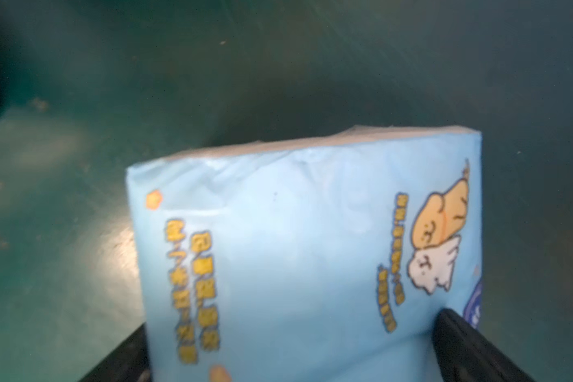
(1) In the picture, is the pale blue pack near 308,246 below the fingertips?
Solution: No.
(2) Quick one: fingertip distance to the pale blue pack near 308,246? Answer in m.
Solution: The gap is 0.045 metres.
